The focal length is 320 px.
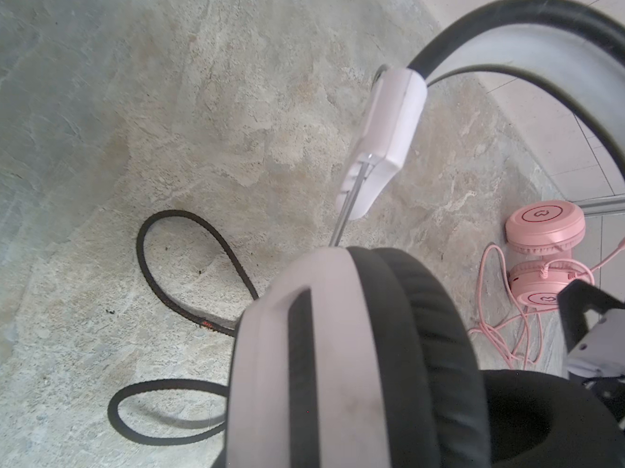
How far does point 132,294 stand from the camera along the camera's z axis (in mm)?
196

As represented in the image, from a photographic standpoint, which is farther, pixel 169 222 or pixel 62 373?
pixel 169 222

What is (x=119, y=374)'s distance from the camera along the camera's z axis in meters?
0.19

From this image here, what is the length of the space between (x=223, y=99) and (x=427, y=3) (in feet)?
1.19

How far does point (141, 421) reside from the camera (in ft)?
0.62

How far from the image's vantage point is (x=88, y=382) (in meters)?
0.18

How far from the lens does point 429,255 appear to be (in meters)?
0.40

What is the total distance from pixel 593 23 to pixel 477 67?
0.04m

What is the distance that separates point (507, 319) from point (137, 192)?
564mm

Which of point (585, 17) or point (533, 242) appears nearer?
point (585, 17)

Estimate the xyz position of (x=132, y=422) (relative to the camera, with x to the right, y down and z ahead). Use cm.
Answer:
(-11.2, 11.0, 18.8)

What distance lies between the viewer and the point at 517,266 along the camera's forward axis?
507 millimetres

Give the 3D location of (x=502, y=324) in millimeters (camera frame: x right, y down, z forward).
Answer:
(305, 139, 499)

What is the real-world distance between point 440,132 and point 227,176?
0.31m

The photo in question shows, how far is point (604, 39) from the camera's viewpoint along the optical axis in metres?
0.13

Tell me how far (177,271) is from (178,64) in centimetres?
13.5

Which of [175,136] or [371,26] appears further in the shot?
[371,26]

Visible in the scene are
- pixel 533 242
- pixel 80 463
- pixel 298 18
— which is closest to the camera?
pixel 80 463

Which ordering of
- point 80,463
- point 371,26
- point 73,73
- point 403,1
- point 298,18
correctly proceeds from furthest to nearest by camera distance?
point 403,1 → point 371,26 → point 298,18 → point 73,73 → point 80,463

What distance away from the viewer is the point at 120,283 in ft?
0.63

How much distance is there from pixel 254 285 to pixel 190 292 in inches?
1.89

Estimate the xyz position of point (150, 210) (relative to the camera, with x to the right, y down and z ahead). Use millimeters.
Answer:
(-106, -13, 208)

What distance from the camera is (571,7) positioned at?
0.12m
